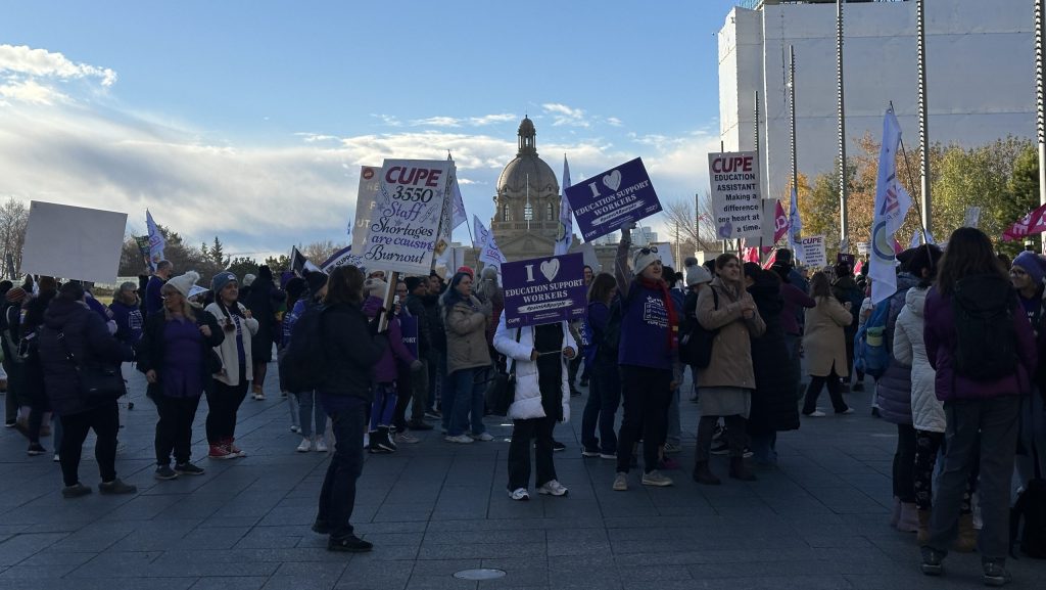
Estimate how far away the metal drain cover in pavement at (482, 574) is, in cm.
652.0
